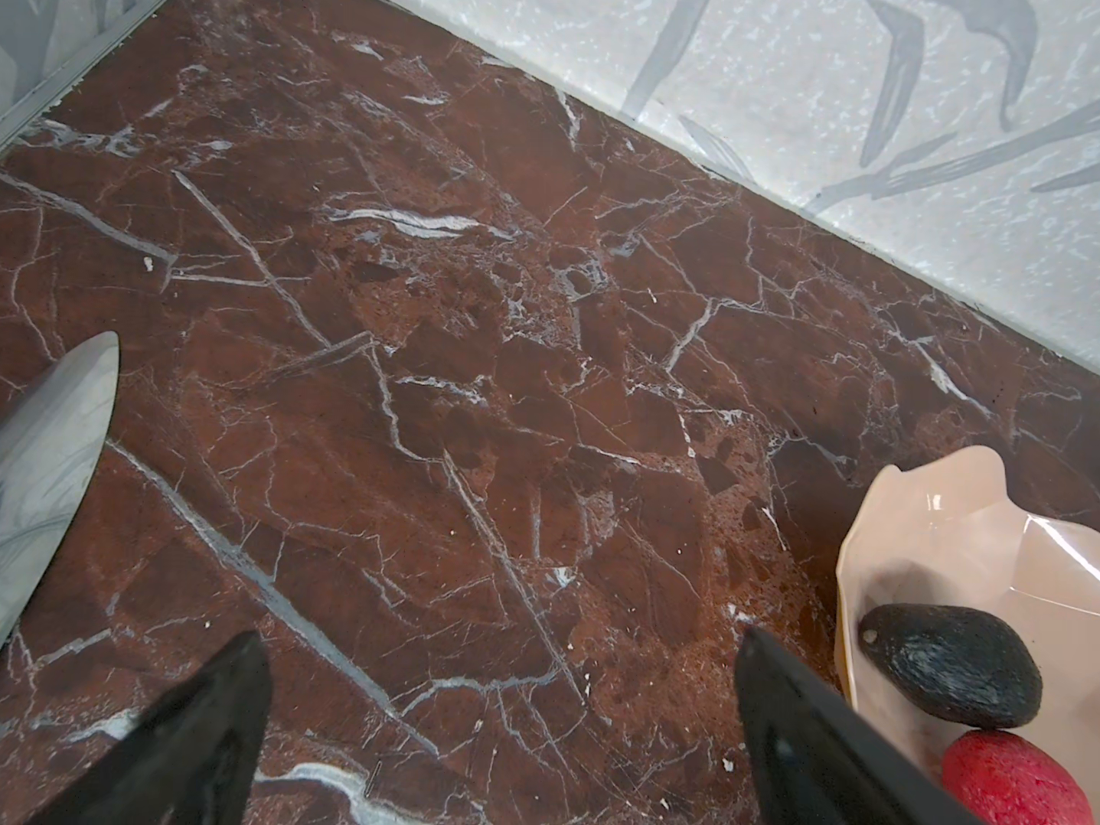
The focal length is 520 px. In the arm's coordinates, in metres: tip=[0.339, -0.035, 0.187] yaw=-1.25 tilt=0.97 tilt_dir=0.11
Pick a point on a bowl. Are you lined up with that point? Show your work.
Bowl: at (940, 542)
Where the gripper would land if lowered vertically: (384, 655)
Error right in the picture ≈ 0.353 m
Error up in the picture ≈ 0.059 m
Picture right, in the arm's axes = (cos(yaw), sin(yaw)) = (cos(-1.25), sin(-1.25)) = (0.315, -0.949)
Picture up, in the arm's axes = (-sin(yaw), cos(yaw)) = (0.949, 0.315)
Move = error right × picture right + error up × picture up = 0.353 × (0.315, -0.949) + 0.059 × (0.949, 0.315) = (0.167, -0.316) m
New position = tip + move = (0.339, -0.035) + (0.167, -0.316) = (0.506, -0.351) m
Length of the move = √(0.167² + (-0.316)²) = 0.357 m
Lined up (within 0.02 m)? 0.357 ≥ 0.02, so no
